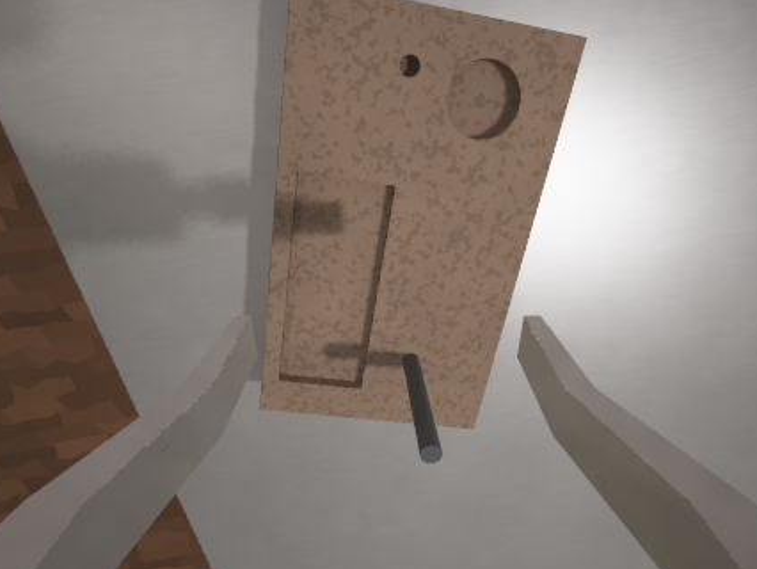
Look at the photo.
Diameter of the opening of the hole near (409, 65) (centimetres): 0.9 centimeters
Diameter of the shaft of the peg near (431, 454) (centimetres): 0.9 centimeters
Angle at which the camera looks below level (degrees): 68 degrees
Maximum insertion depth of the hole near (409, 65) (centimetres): 0.9 centimeters
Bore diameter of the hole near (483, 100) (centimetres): 3.2 centimeters
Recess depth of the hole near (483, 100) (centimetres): 0.8 centimeters
